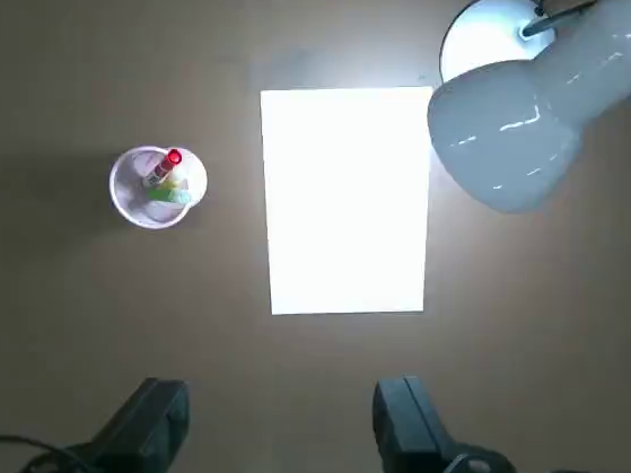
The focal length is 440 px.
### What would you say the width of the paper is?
21 cm

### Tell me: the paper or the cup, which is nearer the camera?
the cup

